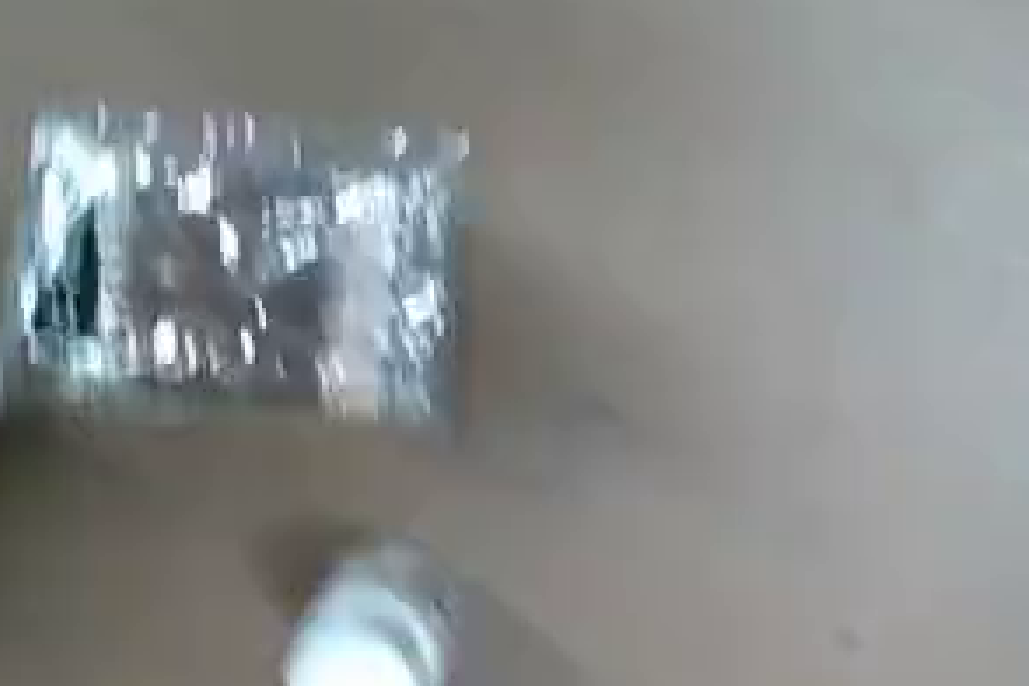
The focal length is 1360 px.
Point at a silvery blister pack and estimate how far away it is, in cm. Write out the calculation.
Pixel: (239, 267)
Edges: (11, 256), (458, 279)
Span in pixels = √((458 - 11)² + (279 - 256)²) = 448 px
Physical span ≈ 11.7 cm
Depth = focal length × physical span / span in pixels = 1360 × 11.7 / 448 = 35.5 cm
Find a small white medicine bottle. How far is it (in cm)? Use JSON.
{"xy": [365, 656], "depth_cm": 30.4}
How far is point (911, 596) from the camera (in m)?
0.341
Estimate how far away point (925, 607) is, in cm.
34.1
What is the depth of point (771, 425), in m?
0.333
